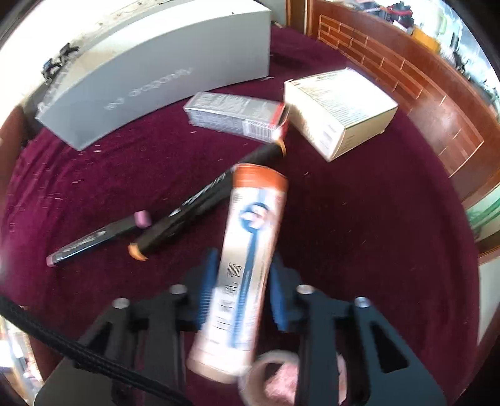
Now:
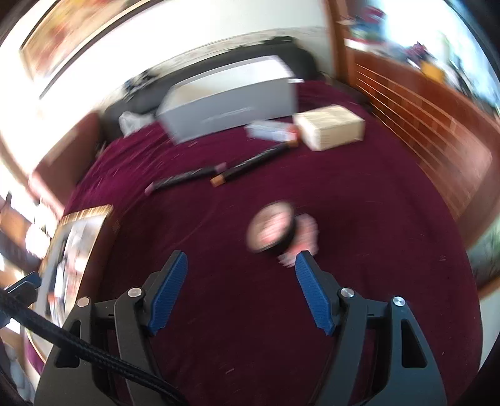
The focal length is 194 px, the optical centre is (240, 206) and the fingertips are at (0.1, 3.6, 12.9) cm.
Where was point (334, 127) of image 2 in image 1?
[362, 121]
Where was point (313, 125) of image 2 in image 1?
[329, 115]
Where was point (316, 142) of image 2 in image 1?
[327, 145]
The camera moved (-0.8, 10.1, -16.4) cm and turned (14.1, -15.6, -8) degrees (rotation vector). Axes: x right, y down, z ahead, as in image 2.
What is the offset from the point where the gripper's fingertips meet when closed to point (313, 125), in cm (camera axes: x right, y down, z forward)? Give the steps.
Same point in image 1: (329, 115)
Lens distortion: significant, but it mostly cancels in the depth
Without the rotation = (329, 115) rotated by (-14.1, 15.6, 8) degrees = (404, 175)
Disparity in x = 404 - 313 = 91 px
Pixels from centre = 404 - 240 = 164 px
Depth = (focal length * move right - pixels from centre * move ahead) / disparity = (194 * (-0.8) - 164 * (-16.4)) / 91 = (-155.2 - (-2689.6)) / 91 = 2534.4 / 91 = 27.9 cm
Right of the camera ≈ 12.0 cm
Down from the camera ≈ -13.2 cm
From the fingertips = (right, down, depth) - fingertips = (12.0, -13.2, 27.9) - (0.1, 3.6, 12.9) = (11.9, -16.8, 15.0) cm
Would the fingertips close on that exact spot? no
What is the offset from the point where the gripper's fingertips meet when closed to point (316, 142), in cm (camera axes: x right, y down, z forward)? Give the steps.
Same point in image 1: (327, 145)
Lens distortion: significant, but it mostly cancels in the depth
Without the rotation = (327, 145) rotated by (-14.1, 15.6, 8) degrees = (401, 207)
Disparity in x = 401 - 316 = 85 px
Pixels from centre = 401 - 240 = 161 px
Depth = (focal length * move right - pixels from centre * move ahead) / disparity = (194 * (-0.8) - 161 * (-16.4)) / 85 = (-155.2 - (-2640.4)) / 85 = 2485.2 / 85 = 29.2 cm
Right of the camera ≈ 12.6 cm
Down from the camera ≈ -10.5 cm
From the fingertips = (right, down, depth) - fingertips = (12.6, -10.5, 29.2) - (0.1, 3.6, 12.9) = (12.5, -14.1, 16.3) cm
Would the fingertips close on that exact spot? no
